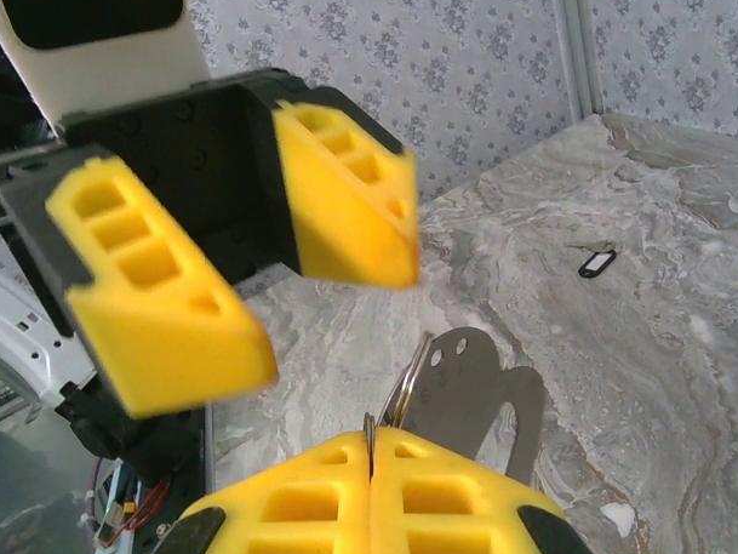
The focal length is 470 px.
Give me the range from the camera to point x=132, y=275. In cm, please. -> The depth is 9 centimetres.
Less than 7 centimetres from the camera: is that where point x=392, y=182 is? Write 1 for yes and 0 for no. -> 0
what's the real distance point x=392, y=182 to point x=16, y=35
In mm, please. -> Best guess: 97 millimetres.
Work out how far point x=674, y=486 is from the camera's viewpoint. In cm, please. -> 31 centimetres.
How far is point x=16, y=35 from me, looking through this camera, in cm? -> I'd say 11 centimetres.
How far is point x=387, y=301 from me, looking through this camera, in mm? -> 593 millimetres, roughly.
